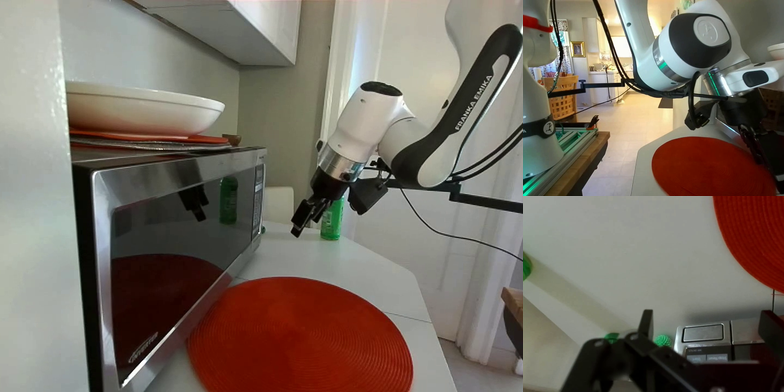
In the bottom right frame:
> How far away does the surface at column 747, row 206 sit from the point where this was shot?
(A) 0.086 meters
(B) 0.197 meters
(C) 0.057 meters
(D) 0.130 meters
(B)
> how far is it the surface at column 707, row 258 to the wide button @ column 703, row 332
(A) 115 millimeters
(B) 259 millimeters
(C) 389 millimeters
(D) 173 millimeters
(A)
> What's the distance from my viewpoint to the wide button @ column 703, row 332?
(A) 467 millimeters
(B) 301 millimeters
(B)
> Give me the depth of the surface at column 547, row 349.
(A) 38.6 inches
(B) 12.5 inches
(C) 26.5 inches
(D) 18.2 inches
(C)
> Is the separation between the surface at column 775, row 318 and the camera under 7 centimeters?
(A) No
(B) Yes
(A)
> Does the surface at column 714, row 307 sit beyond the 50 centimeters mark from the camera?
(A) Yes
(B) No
(B)
